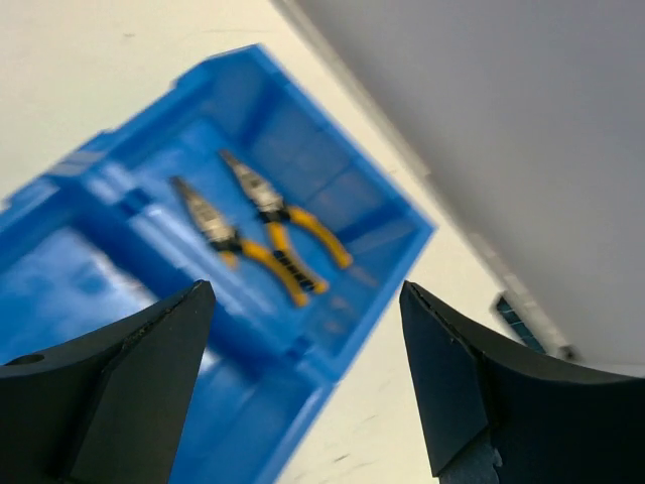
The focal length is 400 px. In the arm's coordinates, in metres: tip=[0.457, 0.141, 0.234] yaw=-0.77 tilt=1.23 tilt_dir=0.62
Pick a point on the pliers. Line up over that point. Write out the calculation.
Pliers: pixel (223, 236)
Where the gripper would land: (229, 321)
Offset right in the image ≈ 0.008 m
Offset up in the image ≈ 0.083 m
Image right, in the arm's axes = (cos(yaw), sin(yaw)) = (cos(-0.77), sin(-0.77)) = (0.718, -0.696)
Image up, in the arm's axes = (-sin(yaw), cos(yaw)) = (0.696, 0.718)
Move = offset right × image right + offset up × image up = 0.008 × (0.718, -0.696) + 0.083 × (0.696, 0.718) = (0.064, 0.054) m
New position = tip + move = (0.457, 0.141) + (0.064, 0.054) = (0.521, 0.195) m
Length of the move = √(0.064² + 0.054²) = 0.084 m
Lined up to begin with (within 0.02 m)? 0.084 ≥ 0.02, so no
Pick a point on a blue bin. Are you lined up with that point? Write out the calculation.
Blue bin: pixel (99, 239)
Where the gripper would land: (229, 321)
Offset right in the image ≈ -0.087 m
Offset up in the image ≈ 0.068 m
Image right, in the arm's axes = (cos(yaw), sin(yaw)) = (cos(-0.77), sin(-0.77)) = (0.718, -0.696)
Image up, in the arm's axes = (-sin(yaw), cos(yaw)) = (0.696, 0.718)
Move = offset right × image right + offset up × image up = -0.087 × (0.718, -0.696) + 0.068 × (0.696, 0.718) = (-0.015, 0.109) m
New position = tip + move = (0.457, 0.141) + (-0.015, 0.109) = (0.442, 0.250) m
Length of the move = √((-0.015)² + 0.109²) = 0.110 m
Lined up (within 0.02 m)? 0.110 ≥ 0.02, so no
